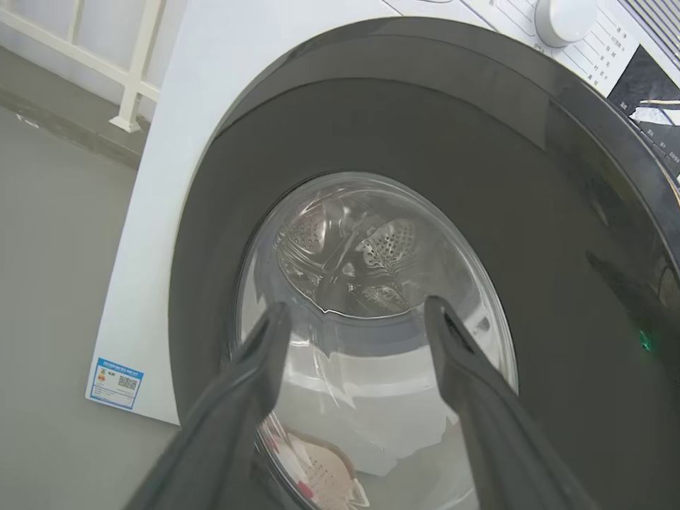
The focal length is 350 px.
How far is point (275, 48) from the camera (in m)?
0.27
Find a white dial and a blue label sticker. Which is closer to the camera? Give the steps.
White dial: pixel (567, 32), depth: about 29.5 cm
Blue label sticker: pixel (117, 380), depth: about 47.2 cm
Depths: 29.5 < 47.2
Closer: white dial
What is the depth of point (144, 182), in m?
0.32
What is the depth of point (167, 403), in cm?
50.5
